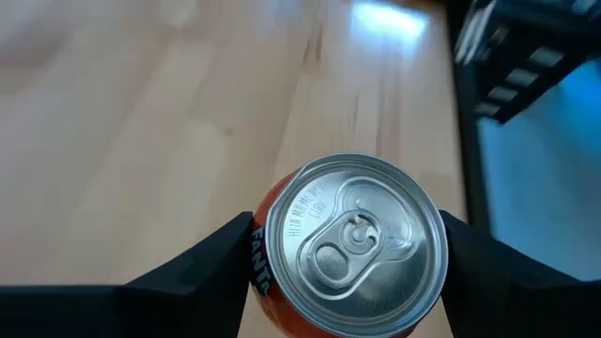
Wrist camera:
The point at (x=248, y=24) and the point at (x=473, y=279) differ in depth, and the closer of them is the point at (x=473, y=279).
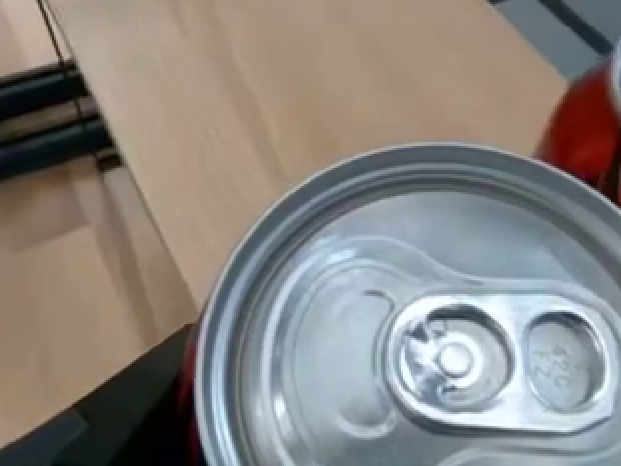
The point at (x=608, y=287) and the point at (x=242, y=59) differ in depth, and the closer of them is the point at (x=608, y=287).
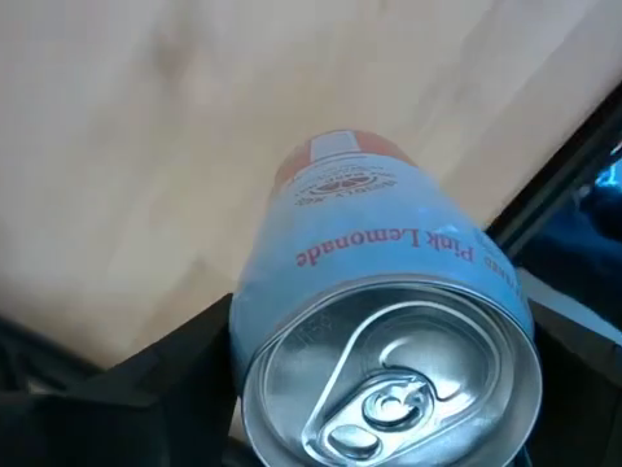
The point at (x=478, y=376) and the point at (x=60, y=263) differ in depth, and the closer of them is the point at (x=478, y=376).
